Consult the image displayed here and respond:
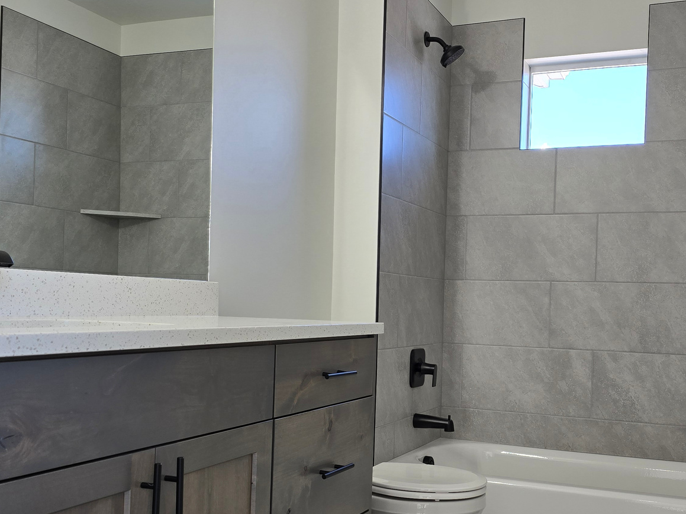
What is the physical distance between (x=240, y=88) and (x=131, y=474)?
1.64 meters

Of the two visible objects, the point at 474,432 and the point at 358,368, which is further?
the point at 474,432

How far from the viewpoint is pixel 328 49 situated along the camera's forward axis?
3.28 metres

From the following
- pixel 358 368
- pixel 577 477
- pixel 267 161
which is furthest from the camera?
pixel 577 477

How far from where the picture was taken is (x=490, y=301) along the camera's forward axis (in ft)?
12.4

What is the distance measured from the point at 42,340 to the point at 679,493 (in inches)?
114

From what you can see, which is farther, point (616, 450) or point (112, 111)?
point (616, 450)

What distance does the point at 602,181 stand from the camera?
3585 mm

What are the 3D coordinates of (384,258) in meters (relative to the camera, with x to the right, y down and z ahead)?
(0.17, 0.01, 3.24)

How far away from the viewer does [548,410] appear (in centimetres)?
362

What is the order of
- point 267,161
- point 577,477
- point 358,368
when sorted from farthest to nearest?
1. point 577,477
2. point 267,161
3. point 358,368

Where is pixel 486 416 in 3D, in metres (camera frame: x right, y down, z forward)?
(0.69, 0.77, 3.75)

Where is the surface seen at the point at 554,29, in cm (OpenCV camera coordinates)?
(99, -106, 373)

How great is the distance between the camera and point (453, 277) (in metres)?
3.88

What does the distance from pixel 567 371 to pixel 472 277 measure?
0.64 m

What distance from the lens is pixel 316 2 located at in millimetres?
3186

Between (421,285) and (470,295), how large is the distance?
1.16ft

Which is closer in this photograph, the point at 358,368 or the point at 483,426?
the point at 358,368

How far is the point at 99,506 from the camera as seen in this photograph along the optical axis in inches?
49.5

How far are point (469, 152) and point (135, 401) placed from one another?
2815 mm

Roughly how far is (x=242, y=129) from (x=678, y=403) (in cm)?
220

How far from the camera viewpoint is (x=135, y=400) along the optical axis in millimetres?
1330

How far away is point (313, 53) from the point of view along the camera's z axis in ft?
10.4
